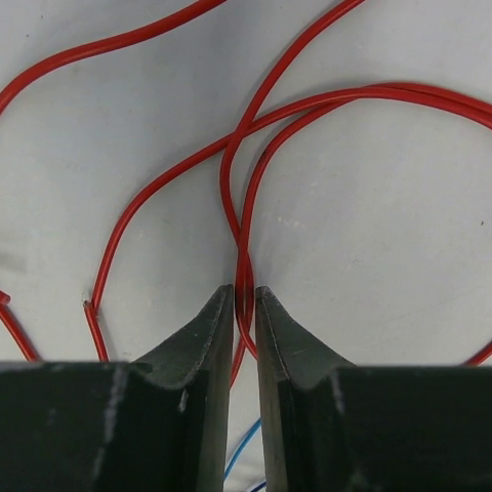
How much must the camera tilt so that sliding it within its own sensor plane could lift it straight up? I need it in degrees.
65
